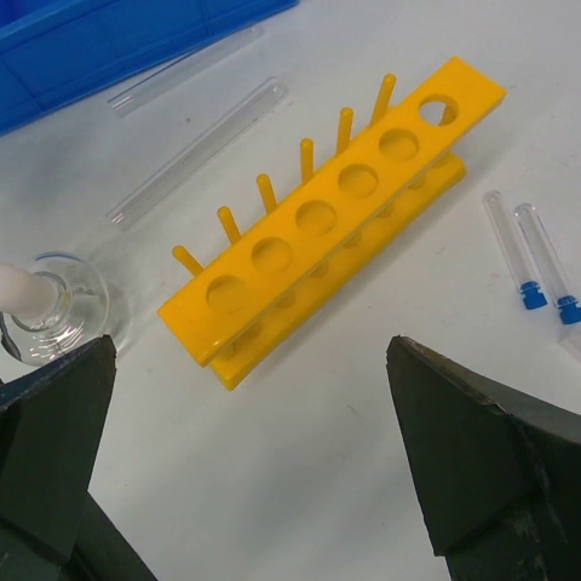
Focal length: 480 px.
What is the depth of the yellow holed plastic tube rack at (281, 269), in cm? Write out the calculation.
Actual size ≈ 22.7 cm
Edge pixels: (180, 340), (474, 69)
Size in the image = √((474 - 180)² + (340 - 69)²) = 400 px
Distance from the camera = focal length · actual size / size in the image = 480 · 22.7 / 400 = 27.2 cm
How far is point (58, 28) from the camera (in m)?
0.35
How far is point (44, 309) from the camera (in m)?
0.29
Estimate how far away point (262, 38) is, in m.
0.41
